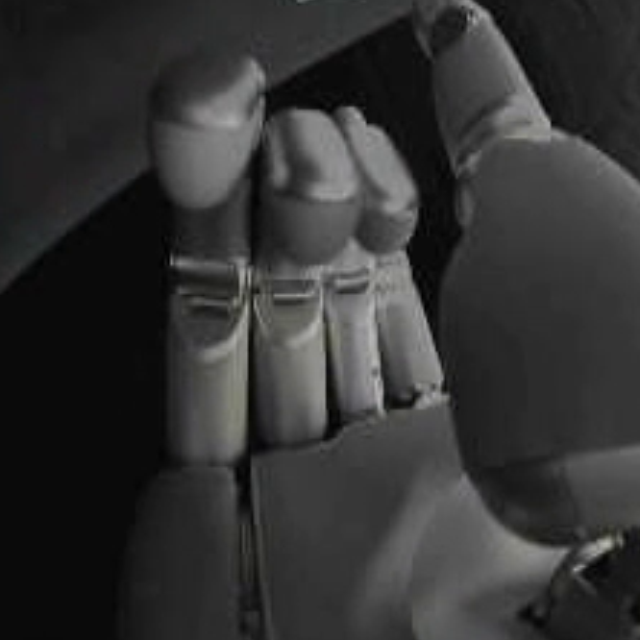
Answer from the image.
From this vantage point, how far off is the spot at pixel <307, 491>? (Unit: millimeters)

approx. 85 millimeters

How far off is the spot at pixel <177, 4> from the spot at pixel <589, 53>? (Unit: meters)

approx. 1.422 meters

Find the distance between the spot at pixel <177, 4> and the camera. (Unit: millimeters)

approx. 130 millimeters

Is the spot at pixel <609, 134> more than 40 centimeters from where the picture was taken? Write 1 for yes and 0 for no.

1

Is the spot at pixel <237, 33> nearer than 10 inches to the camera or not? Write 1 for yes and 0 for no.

1

